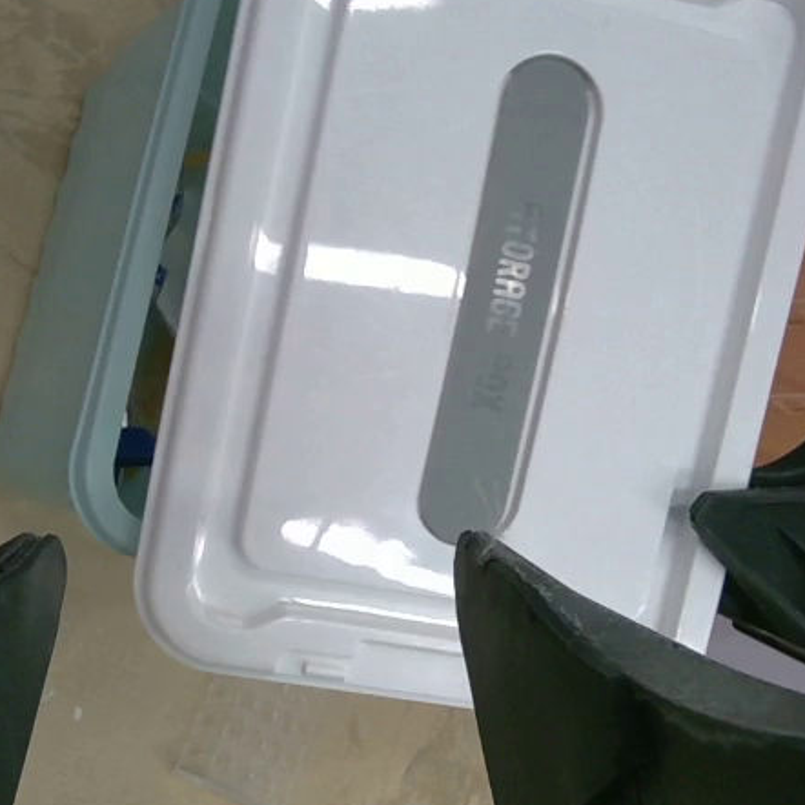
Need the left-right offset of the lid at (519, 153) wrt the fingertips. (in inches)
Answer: 3.2 inches to the right
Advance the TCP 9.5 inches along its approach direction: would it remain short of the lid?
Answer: nope
